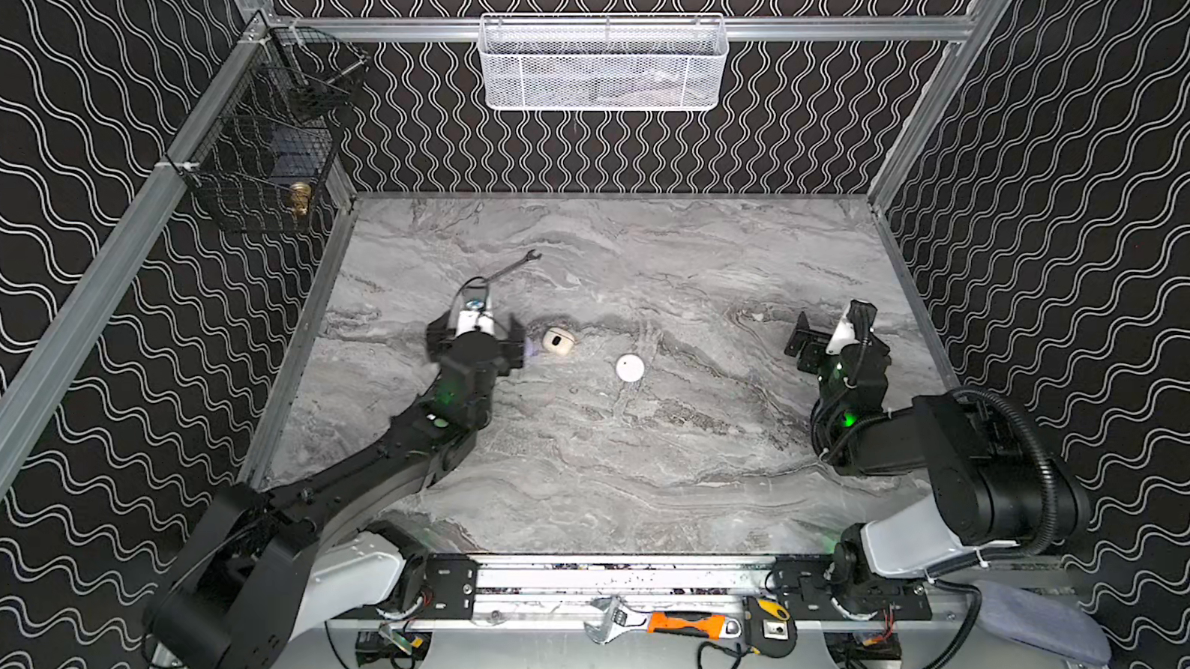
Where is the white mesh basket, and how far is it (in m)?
(562, 60), 0.611 m
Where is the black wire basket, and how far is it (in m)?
(265, 160), 0.957 m
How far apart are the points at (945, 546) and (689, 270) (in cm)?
64.6
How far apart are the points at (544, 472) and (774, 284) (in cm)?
56.5
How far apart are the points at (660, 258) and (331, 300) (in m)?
0.646
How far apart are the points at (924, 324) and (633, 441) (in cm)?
63.4
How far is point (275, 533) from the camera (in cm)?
45.7
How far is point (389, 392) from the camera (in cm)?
94.5
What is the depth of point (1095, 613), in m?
0.723
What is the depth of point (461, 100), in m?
1.093
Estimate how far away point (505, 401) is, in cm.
93.2
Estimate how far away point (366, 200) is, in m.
1.240
